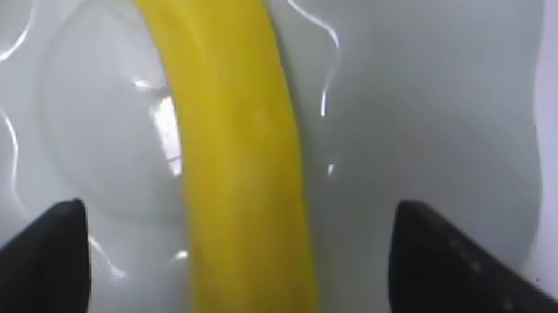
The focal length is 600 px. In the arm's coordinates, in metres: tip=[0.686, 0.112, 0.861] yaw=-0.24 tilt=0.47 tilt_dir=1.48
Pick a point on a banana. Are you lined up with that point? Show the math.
Banana: pixel (224, 106)
Spot straight below the gripper: (243, 217)
Offset right in the image: about -0.006 m
Offset up in the image: about 0.030 m
Image right, in the arm's axes = (cos(yaw), sin(yaw)) = (cos(-0.24), sin(-0.24)) = (0.971, -0.238)
Image up, in the arm's axes = (-sin(yaw), cos(yaw)) = (0.238, 0.971)
Move = offset right * image right + offset up * image up = -0.006 * (0.971, -0.238) + 0.030 * (0.238, 0.971) = (0.001, 0.031) m
New position = tip + move = (0.686, 0.112) + (0.001, 0.031) = (0.687, 0.143) m
Distance to move = sqrt(0.001^2 + 0.031^2) = 0.031 m
Lined up (within 0.02 m)? 0.031 >= 0.02, so no
